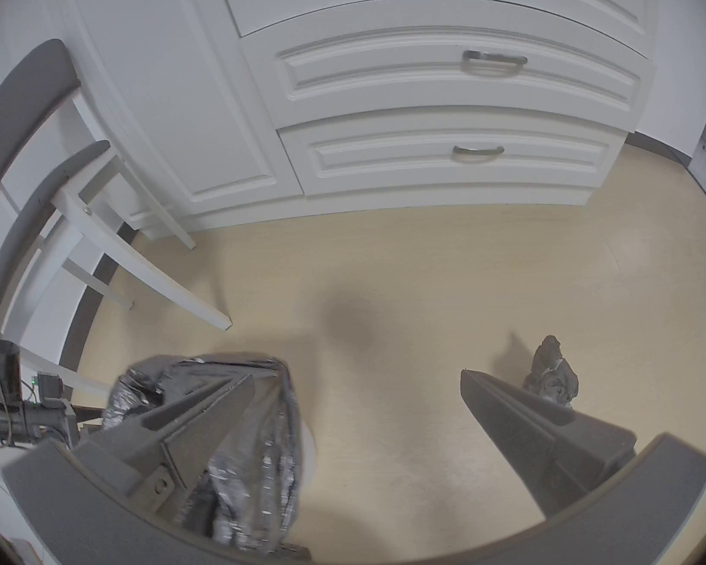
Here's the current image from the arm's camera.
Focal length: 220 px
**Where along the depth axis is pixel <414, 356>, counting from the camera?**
0.378 m

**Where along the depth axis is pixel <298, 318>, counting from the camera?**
0.457 m

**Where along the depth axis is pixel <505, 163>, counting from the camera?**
0.387 m

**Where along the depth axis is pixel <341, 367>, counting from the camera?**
0.393 m

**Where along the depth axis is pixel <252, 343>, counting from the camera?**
0.446 m

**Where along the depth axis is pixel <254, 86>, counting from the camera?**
0.288 m

